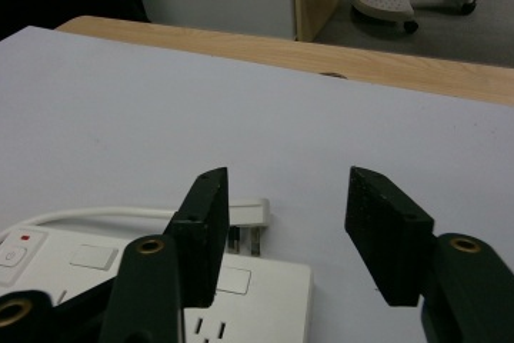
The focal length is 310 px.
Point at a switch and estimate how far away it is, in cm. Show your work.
Position in the image: (93, 256)
Endpoints: (92, 268), (95, 245)
Size in pixels = sqrt((95 - 92)^2 + (268 - 245)^2) = 23 px
Real size: about 1.4 cm
Depth = focal length * real size / size in pixels = 310 * 1.4 / 23 = 18.9 cm
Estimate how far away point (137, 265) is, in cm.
6.4
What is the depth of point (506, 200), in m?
0.213
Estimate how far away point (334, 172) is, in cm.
24.9
